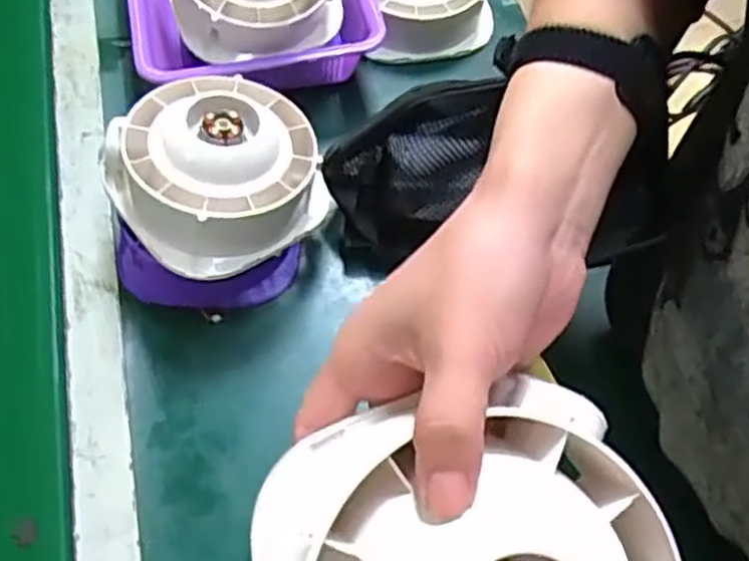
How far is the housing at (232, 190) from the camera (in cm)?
53.2
